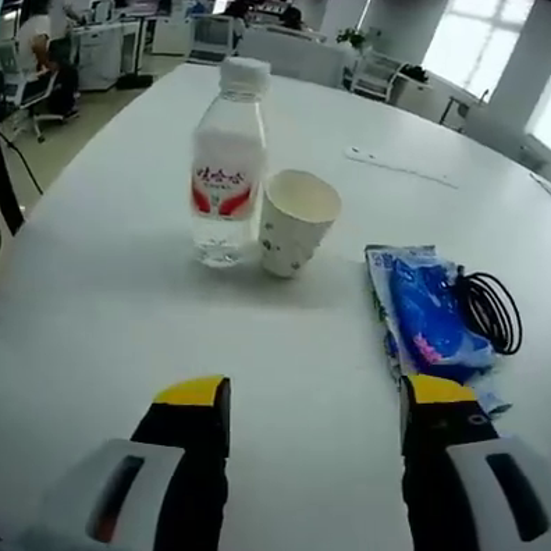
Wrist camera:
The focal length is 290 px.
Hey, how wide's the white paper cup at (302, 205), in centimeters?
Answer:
5.3
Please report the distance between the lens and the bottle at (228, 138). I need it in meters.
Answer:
0.175
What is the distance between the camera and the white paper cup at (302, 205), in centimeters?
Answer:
26.0
